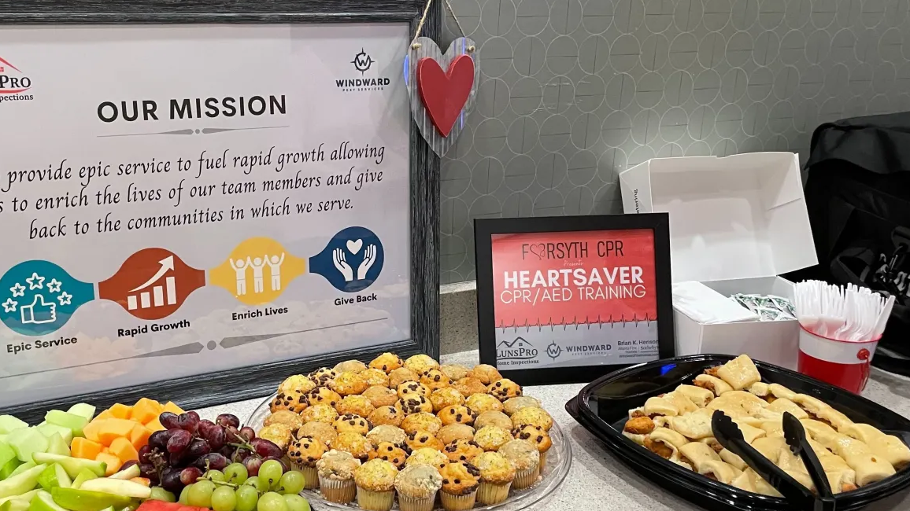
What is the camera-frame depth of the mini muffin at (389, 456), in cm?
102.4
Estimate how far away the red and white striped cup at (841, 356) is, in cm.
124.5
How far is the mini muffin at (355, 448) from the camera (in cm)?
103.5
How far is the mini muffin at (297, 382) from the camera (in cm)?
117.2
